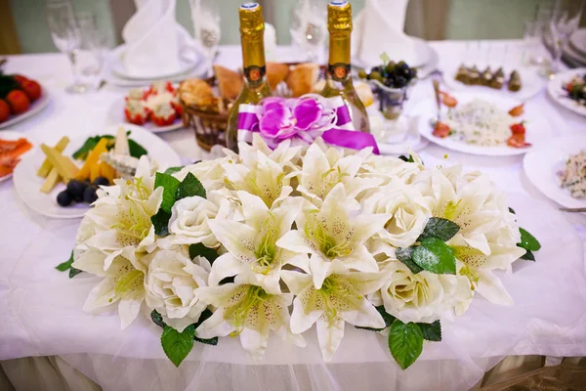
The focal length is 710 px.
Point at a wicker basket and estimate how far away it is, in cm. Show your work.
Position in the image: (206, 122)
Edges: (206, 79), (215, 144)
Size in pixels = √((215 - 206)² + (144 - 79)²) = 66 px
Actual size ≈ 12.6 cm
Distance from the camera = focal length · actual size / size in pixels = 710 · 12.6 / 66 = 135.5 cm
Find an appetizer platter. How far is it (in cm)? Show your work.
Position in the image: (86, 168)
Edges: (18, 192), (162, 141)
Size in pixels = √((162 - 18)² + (192 - 141)²) = 153 px
Actual size ≈ 29.7 cm
Distance from the camera = focal length · actual size / size in pixels = 710 · 29.7 / 153 = 137.8 cm
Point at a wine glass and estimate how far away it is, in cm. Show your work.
Position in the image: (92, 41)
Edges: (86, 12), (98, 74)
Size in pixels = √((98 - 86)² + (74 - 12)²) = 63 px
Actual size ≈ 15.9 cm
Distance from the camera = focal length · actual size / size in pixels = 710 · 15.9 / 63 = 179.2 cm
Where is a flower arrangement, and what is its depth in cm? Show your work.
Position in the image: (298, 247)
Edges: (75, 251), (536, 243)
Size in pixels = √((536 - 75)² + (251 - 243)²) = 461 px
Actual size ≈ 64.8 cm
Distance from the camera = focal length · actual size / size in pixels = 710 · 64.8 / 461 = 99.8 cm
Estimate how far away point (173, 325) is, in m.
0.997
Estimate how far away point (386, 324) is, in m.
1.002
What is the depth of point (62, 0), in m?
1.757
